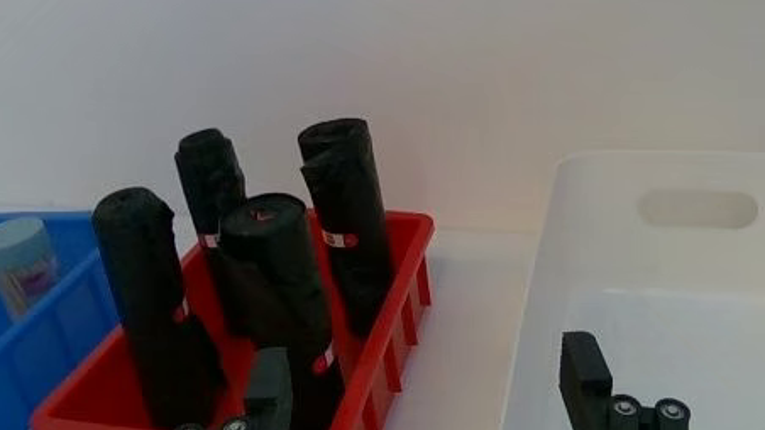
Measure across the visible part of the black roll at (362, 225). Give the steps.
True size ~ 4.3 cm
Edge pixels: (324, 232), (385, 221)
Size in the image = sqrt((385 - 324)**2 + (232 - 221)**2) = 62 px
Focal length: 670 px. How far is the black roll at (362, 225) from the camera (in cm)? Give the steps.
Distance from the camera = focal length * true size / size in the image = 670 * 4.3 / 62 = 46.5 cm
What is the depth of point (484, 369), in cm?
45.6
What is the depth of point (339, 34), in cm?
57.2
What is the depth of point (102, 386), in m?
0.396
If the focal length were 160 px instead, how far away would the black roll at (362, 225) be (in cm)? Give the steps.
Distance from the camera = focal length * true size / size in the image = 160 * 4.3 / 62 = 11.1 cm
